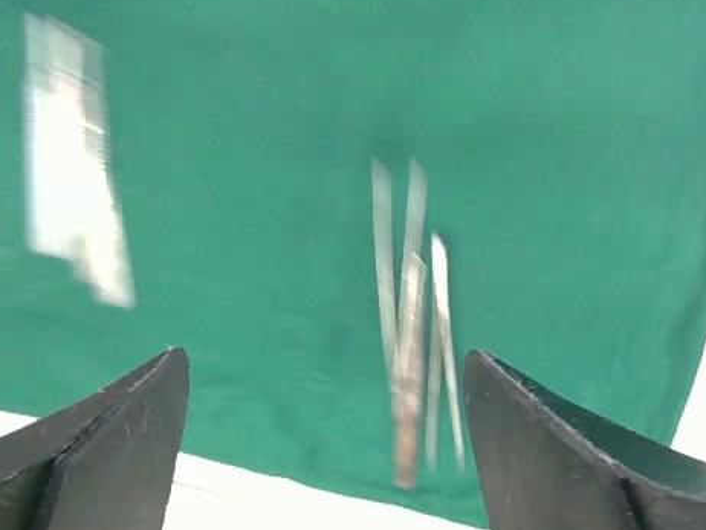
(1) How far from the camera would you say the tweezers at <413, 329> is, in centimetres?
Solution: 31.2 cm.
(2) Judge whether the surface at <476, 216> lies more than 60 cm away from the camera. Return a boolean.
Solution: False
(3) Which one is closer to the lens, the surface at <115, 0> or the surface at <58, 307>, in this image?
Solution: The surface at <115, 0>.
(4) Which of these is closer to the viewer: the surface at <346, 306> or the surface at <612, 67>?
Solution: The surface at <612, 67>.
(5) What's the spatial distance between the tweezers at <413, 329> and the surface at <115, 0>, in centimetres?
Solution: 22.3 cm.
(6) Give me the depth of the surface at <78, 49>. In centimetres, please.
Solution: 31.1 cm.
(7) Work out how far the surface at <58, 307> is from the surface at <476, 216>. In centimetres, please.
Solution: 25.3 cm.
